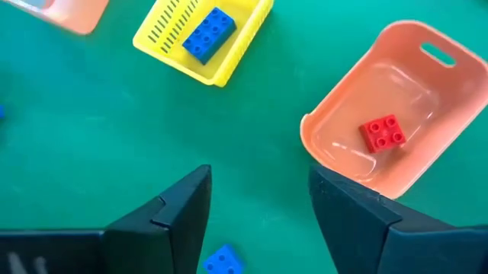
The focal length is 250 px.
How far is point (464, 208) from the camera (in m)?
0.248
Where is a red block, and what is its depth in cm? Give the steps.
Pixel: (381, 132)
Edges: (365, 140), (400, 127)
Apparent size = √((400 − 365)² + (140 − 127)²) = 37 px
Actual size ≈ 3.6 cm
Depth = focal length × actual size ÷ apparent size = 250 × 3.6 ÷ 37 = 24.3 cm
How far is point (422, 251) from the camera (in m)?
0.049
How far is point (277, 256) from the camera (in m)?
0.271
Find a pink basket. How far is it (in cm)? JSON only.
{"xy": [415, 84], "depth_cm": 26.8}
